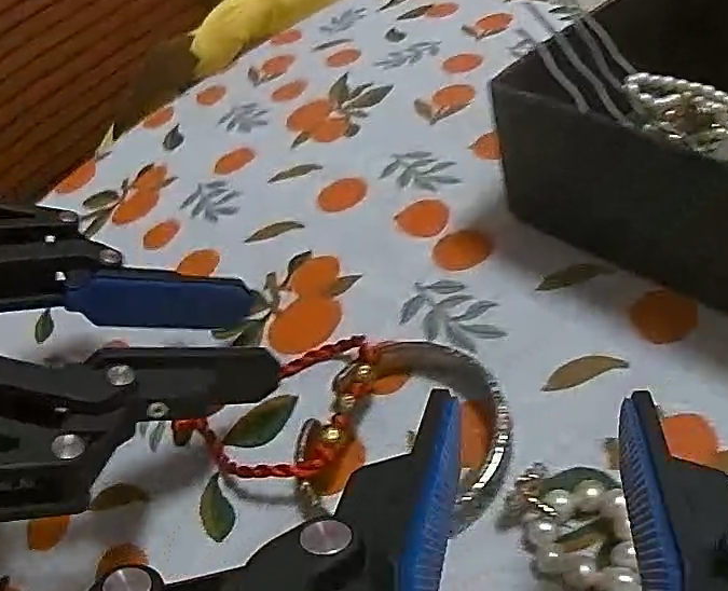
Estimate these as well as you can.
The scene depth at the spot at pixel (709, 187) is 150mm.
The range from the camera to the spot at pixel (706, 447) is 153mm.
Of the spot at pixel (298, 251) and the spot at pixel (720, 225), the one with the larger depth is the spot at pixel (298, 251).
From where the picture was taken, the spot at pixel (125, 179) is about 338mm away.
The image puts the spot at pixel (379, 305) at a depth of 223mm.
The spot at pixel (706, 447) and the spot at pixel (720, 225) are 59mm apart.
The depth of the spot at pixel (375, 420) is 192mm.
